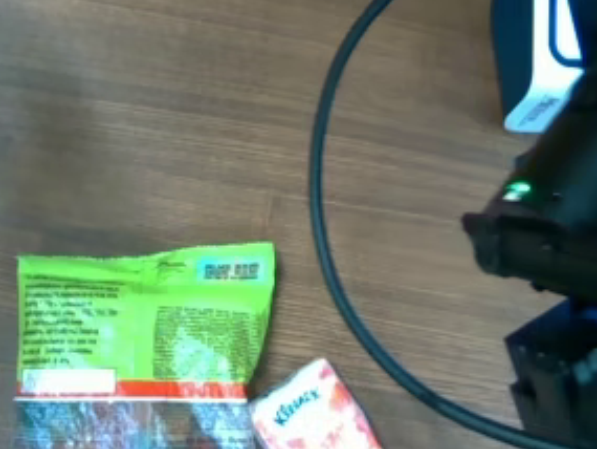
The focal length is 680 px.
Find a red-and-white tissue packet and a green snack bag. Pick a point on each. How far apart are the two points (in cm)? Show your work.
Red-and-white tissue packet: at (313, 429), depth ≈ 35.4 cm
Green snack bag: at (145, 326), depth ≈ 36.3 cm
Gap across the image ≈ 10.3 cm
Depth gap = 36.3 - 35.4 = 0.9 cm
Total distance = √(gap across the image² + depth gap²) = √(10.3² + 0.9²) = 10.3 cm
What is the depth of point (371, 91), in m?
0.467
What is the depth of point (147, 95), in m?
0.436
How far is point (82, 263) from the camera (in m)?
0.378
